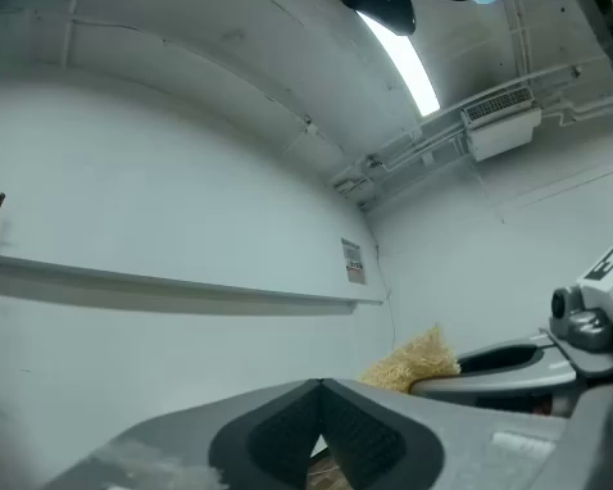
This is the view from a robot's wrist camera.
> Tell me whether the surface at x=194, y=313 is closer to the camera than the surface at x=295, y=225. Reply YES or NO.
YES.
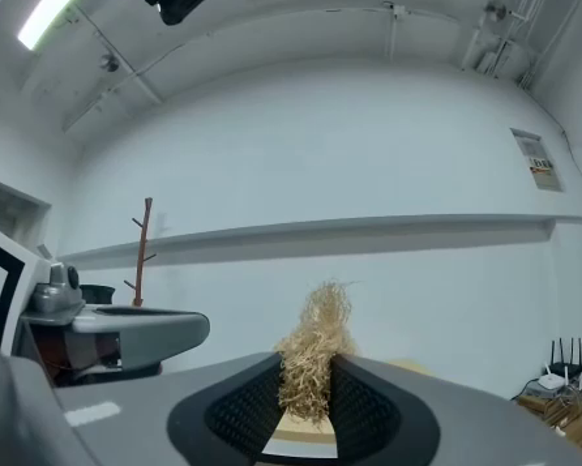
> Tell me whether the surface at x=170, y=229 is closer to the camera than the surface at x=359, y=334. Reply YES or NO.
NO.
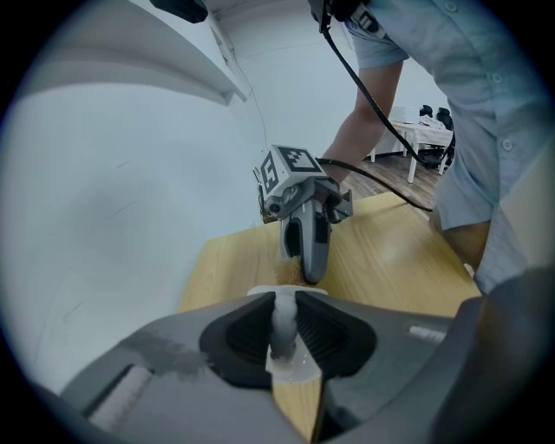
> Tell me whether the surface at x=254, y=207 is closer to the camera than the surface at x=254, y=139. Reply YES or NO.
YES.
